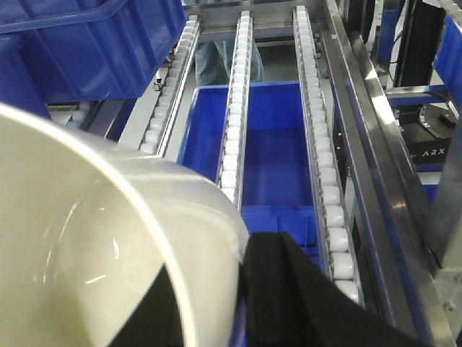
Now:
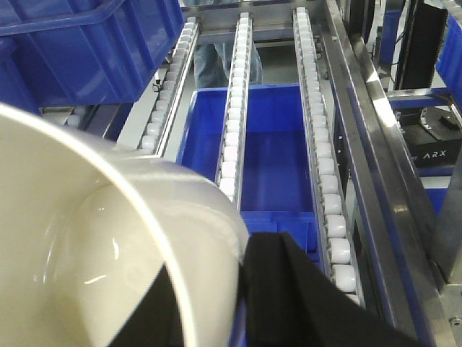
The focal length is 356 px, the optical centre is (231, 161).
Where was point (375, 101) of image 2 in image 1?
[374, 98]
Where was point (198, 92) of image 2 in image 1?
[200, 90]
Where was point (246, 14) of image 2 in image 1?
[247, 12]
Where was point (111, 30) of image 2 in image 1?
[116, 26]
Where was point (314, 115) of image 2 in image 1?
[313, 110]
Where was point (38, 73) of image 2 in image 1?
[44, 69]
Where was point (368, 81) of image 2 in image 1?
[367, 78]
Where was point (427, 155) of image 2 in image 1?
[426, 153]
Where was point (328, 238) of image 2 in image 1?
[327, 227]
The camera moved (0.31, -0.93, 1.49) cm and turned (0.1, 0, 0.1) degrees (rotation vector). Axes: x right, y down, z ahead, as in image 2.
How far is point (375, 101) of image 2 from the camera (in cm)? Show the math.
Match in image 1: (374, 98)
Lens distortion: small
Without the rotation = (374, 98) rotated by (-0.1, 0, -0.1) degrees = (374, 98)
Disparity in y = 98 - 101 = -3 px, too small to triangulate
Estimated depth ≈ 60.2 cm
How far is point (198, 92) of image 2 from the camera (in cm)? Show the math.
Match in image 1: (200, 90)
Lens distortion: small
Without the rotation = (200, 90) rotated by (-0.1, 0, -0.1) degrees = (200, 91)
Disparity in x = 200 - 198 = 2 px, too small to triangulate
Estimated depth ≈ 105.7 cm
